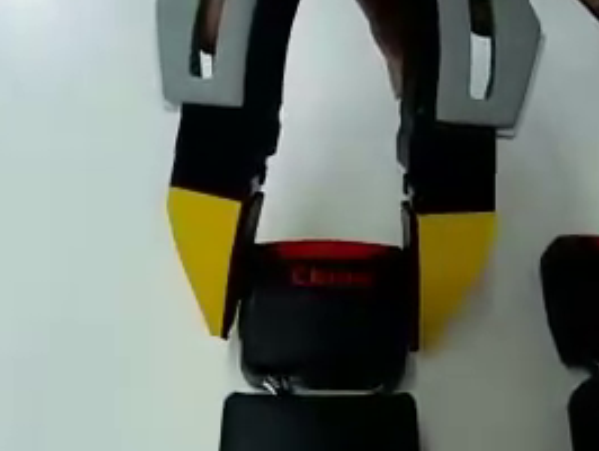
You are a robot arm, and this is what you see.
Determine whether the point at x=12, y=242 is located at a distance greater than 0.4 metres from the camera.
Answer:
nope
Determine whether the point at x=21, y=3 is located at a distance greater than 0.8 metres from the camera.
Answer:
nope
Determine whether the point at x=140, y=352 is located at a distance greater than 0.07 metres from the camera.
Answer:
yep
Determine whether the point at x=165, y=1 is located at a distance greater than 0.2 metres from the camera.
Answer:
nope
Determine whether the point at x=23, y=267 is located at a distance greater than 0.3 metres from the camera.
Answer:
nope
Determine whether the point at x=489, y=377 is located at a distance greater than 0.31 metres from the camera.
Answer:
nope
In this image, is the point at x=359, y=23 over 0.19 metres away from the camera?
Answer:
yep
